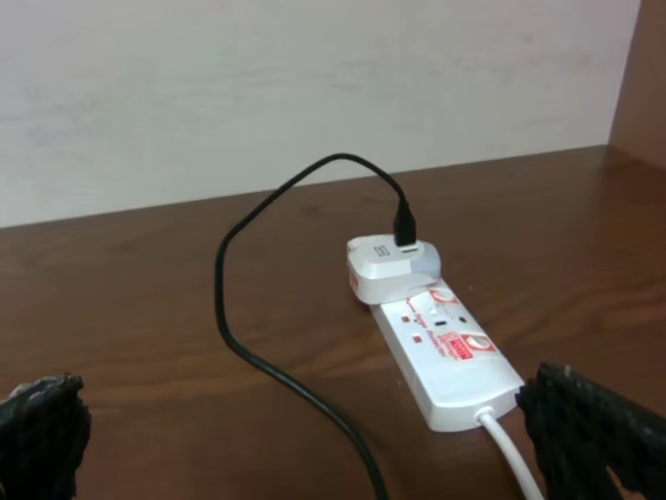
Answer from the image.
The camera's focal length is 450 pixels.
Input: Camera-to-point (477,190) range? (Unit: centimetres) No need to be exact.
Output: 57
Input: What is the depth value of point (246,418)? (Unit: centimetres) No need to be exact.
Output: 29
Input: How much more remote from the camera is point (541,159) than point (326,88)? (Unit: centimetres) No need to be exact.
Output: 9
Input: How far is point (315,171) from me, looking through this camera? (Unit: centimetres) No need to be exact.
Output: 61
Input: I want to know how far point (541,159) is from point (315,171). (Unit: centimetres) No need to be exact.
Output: 31
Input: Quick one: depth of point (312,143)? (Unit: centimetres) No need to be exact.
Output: 59
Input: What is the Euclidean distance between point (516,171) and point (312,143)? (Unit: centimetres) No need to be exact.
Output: 27
